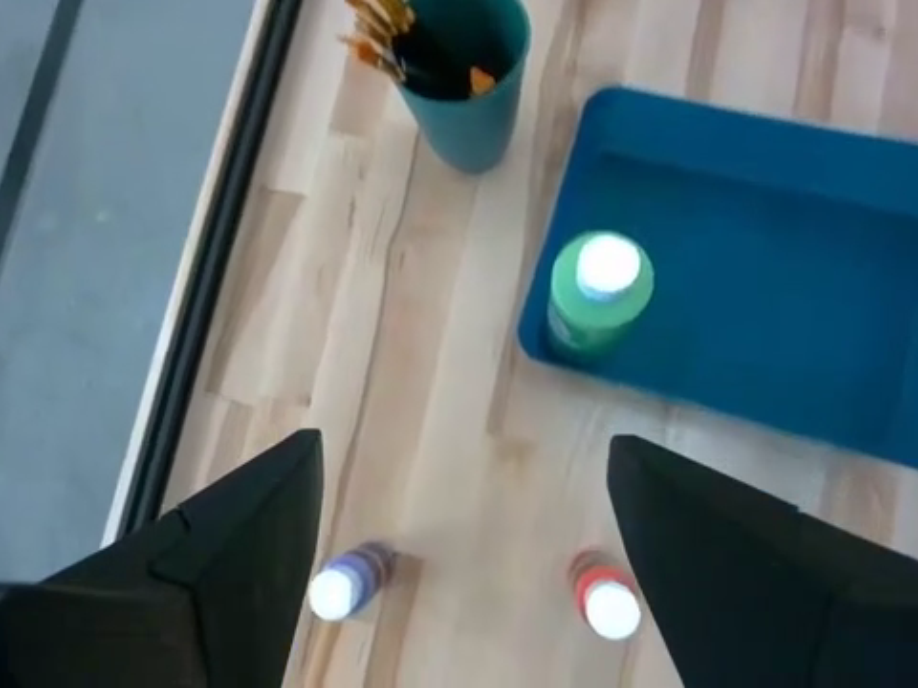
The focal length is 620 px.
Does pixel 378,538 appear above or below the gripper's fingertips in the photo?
Below
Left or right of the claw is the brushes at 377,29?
Left!
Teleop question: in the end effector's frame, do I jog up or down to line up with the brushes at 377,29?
Up
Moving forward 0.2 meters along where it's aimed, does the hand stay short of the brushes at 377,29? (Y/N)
Y
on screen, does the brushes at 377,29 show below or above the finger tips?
Above
